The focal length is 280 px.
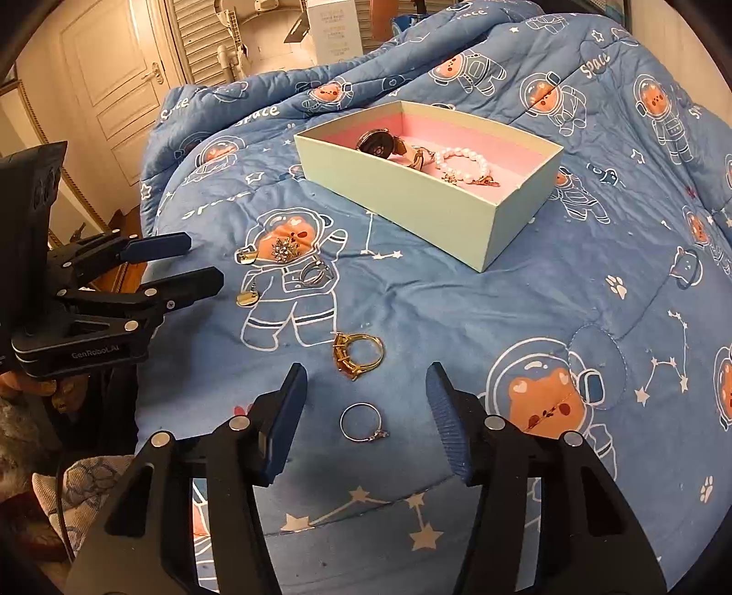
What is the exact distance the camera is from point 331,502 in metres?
0.093

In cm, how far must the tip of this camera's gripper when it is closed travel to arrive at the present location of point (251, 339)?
6.6

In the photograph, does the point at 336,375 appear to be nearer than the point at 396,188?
Yes

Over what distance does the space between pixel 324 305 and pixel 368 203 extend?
0.094m

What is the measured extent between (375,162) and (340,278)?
79 mm

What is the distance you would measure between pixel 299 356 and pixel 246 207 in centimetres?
16.3

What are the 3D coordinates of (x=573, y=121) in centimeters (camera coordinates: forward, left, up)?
(25.0, -28.6, 23.9)

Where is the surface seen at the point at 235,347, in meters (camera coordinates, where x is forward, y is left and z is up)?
(0.140, 0.070, -0.028)

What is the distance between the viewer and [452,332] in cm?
14.0

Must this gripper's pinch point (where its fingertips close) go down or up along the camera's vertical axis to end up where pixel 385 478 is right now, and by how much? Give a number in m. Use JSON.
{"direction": "down", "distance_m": 0.039}

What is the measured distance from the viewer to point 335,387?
0.127 meters

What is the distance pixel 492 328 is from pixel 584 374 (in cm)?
6.3

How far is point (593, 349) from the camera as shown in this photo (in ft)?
0.401

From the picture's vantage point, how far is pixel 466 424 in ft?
0.249

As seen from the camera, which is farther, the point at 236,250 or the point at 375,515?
the point at 236,250

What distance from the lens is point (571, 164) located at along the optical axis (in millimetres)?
246

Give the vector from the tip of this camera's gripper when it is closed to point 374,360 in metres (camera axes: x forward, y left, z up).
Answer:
(0.005, -0.003, 0.005)

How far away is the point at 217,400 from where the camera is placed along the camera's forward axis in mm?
121

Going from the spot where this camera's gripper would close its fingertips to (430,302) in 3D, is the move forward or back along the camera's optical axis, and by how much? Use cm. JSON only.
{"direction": "forward", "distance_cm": 2.3}

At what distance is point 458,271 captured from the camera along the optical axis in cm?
16.3

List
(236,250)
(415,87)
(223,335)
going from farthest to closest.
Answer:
1. (415,87)
2. (236,250)
3. (223,335)

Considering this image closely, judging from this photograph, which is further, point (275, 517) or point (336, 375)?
point (336, 375)

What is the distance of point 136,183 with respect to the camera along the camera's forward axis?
62.15 inches

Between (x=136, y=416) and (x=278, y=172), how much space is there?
0.853 ft

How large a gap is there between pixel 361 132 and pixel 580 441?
1.034ft

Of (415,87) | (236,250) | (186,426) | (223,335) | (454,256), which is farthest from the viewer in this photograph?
(415,87)

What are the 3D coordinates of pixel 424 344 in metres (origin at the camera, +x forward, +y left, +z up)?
(0.138, -0.030, -0.025)
